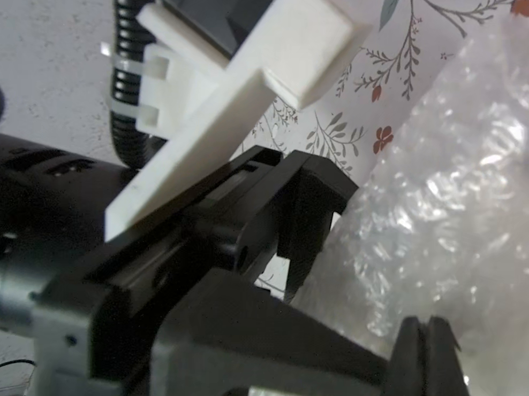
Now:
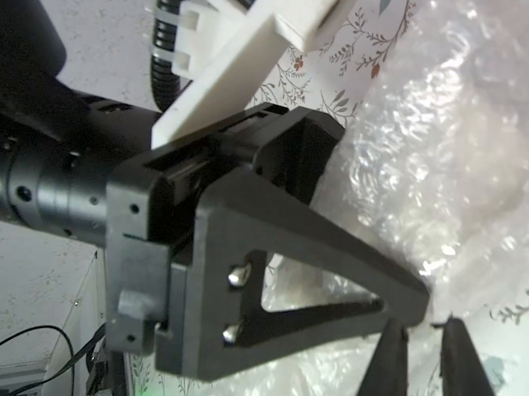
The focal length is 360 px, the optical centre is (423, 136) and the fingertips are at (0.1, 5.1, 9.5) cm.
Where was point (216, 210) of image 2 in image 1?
[179, 347]
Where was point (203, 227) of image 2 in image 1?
[163, 369]
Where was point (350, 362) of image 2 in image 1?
out of view
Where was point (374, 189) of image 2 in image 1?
[388, 292]
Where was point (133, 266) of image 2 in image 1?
out of view
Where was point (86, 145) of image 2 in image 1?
[25, 224]
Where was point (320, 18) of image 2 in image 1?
[320, 73]
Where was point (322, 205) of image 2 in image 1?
[320, 302]
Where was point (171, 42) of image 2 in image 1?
[134, 94]
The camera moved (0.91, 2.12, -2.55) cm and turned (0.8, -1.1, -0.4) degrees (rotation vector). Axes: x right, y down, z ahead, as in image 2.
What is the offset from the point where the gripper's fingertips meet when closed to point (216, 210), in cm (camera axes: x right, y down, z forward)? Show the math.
Match in image 1: (179, 347)
Lens distortion: small
With the camera's turn undone = (179, 347) rotated by (-0.8, 1.1, 0.4) degrees = (186, 349)
Parallax in y = 349 - 210 = 139 px
Pixels from centre = 349 - 136 = 213 px
Depth = (focal length * move down - pixels from centre * move ahead) / parallax = (360 * 2.12 - 213 * (-2.55)) / 139 = (763.2 - (-543.15)) / 139 = 1306.35 / 139 = 9.4 cm
Right of the camera: about -5.5 cm
Down from the camera: about 1.8 cm
From the fingertips = (right, down, depth) - fingertips = (-5.5, 1.8, 9.4) - (0.1, 5.1, 9.5) = (-5.6, -3.3, -0.1) cm
Between the fingers? no
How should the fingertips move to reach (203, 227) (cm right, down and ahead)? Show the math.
Match in image 1: (163, 369)
Lens distortion: small
With the camera's turn undone = (163, 369) rotated by (-0.8, 1.1, 0.4) degrees = (169, 371)
Parallax in y = 371 - 227 = 144 px
Pixels from centre = 371 - 136 = 235 px
Depth = (focal length * move down - pixels from centre * move ahead) / parallax = (360 * 2.12 - 235 * (-2.55)) / 144 = (763.2 - (-599.25)) / 144 = 1362.45 / 144 = 9.5 cm
Right of the camera: about -5.8 cm
Down from the camera: about 2.2 cm
From the fingertips = (right, down, depth) - fingertips = (-5.8, 2.2, 9.5) - (0.1, 5.1, 9.5) = (-5.9, -2.9, 0.0) cm
Between the fingers? no
